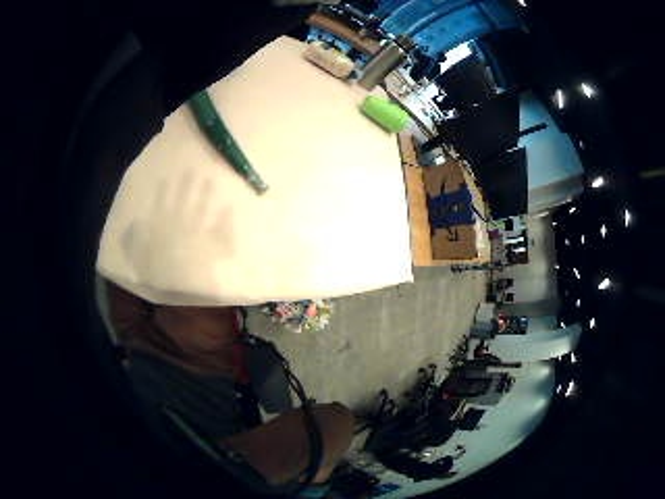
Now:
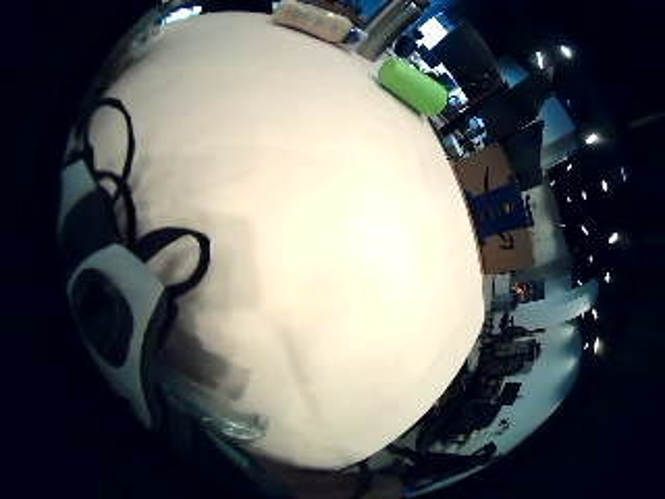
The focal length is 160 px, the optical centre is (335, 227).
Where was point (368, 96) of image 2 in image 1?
[345, 120]
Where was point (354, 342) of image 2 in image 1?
[301, 204]
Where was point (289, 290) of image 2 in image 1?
[286, 178]
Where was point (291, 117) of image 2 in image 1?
[300, 130]
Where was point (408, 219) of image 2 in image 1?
[341, 177]
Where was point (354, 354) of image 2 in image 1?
[300, 208]
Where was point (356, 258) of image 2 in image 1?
[310, 179]
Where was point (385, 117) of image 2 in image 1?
[350, 132]
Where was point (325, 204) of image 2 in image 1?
[303, 160]
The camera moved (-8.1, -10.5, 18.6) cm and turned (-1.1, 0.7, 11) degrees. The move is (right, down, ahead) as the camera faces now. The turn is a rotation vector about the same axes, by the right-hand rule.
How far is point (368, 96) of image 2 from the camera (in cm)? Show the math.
Match in image 1: (345, 120)
Lens distortion: too large to triangulate
Depth by eye ≈ 18.4 cm
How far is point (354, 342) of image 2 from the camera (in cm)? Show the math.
Match in image 1: (301, 204)
Lens distortion: too large to triangulate
Depth by eye ≈ 8.6 cm
